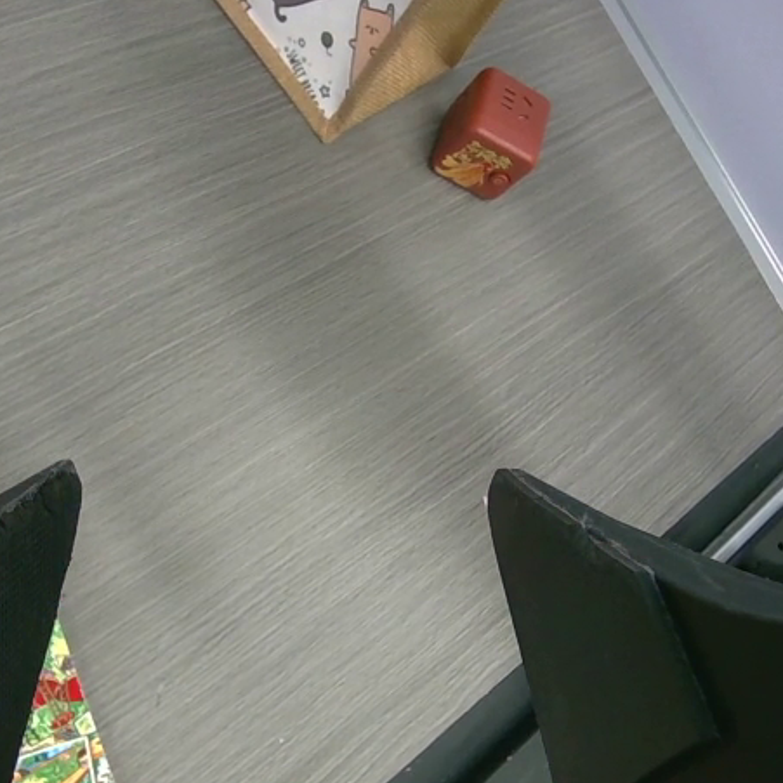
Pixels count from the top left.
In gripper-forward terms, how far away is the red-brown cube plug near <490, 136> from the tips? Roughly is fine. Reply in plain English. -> 0.33 m in the pointing direction.
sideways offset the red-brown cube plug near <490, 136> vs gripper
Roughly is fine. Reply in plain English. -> Something like 0.13 m to the right.
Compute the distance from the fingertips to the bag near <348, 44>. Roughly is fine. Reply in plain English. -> Roughly 0.39 m.
